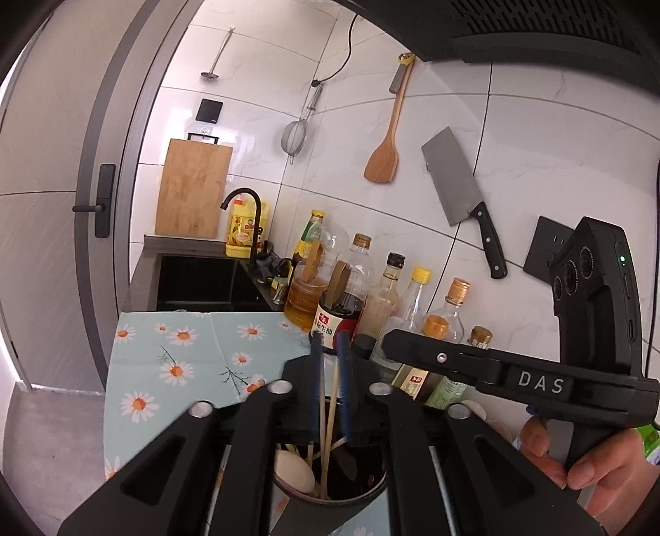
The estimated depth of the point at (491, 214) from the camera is 34.9 cm.
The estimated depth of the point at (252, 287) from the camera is 79.6 cm.
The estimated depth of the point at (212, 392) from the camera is 33.9 cm.
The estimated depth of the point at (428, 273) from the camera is 40.2 cm.
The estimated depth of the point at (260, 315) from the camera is 61.2 cm.
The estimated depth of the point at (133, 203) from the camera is 70.9 cm.
